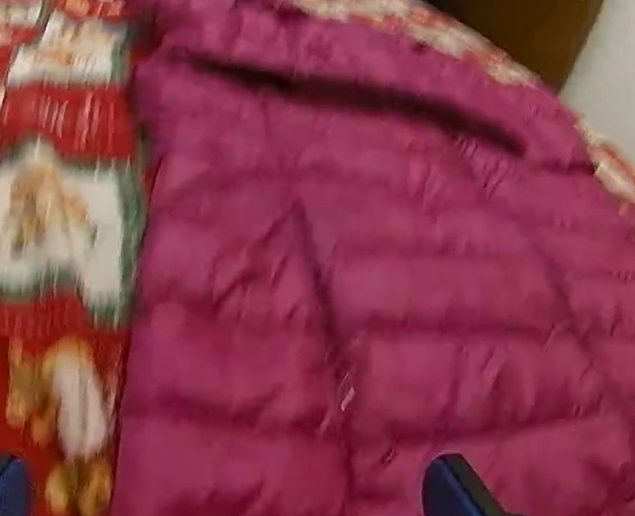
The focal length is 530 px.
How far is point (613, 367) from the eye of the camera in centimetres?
24.9

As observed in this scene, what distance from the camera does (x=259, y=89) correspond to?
312mm

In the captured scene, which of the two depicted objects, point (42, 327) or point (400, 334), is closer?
point (42, 327)

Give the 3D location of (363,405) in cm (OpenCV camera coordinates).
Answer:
(1.6, 4.7, 16.9)

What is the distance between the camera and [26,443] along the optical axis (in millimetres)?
128

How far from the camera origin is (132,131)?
0.256 metres

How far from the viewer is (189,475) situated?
0.129 meters

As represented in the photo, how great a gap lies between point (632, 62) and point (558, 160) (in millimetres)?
1833

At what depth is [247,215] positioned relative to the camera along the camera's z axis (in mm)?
217

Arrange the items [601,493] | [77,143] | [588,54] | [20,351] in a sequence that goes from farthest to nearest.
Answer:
[588,54] > [77,143] > [601,493] > [20,351]

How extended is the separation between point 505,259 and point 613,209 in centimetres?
21.9

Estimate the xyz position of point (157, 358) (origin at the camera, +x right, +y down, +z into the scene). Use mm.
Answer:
(-47, 30, 151)

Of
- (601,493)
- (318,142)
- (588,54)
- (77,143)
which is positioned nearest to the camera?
(601,493)

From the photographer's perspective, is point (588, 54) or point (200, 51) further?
point (588, 54)

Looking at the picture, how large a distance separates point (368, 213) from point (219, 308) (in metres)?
0.104

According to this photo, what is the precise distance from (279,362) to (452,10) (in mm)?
2878

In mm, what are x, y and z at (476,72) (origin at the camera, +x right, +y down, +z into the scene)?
(161, -182, 487)

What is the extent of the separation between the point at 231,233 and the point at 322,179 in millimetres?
73

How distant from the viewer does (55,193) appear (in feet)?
0.667

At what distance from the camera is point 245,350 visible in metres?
0.167

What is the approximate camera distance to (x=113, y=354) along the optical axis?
16.0 cm

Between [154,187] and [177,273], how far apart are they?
0.174 ft

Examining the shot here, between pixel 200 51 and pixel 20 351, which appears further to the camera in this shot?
pixel 200 51
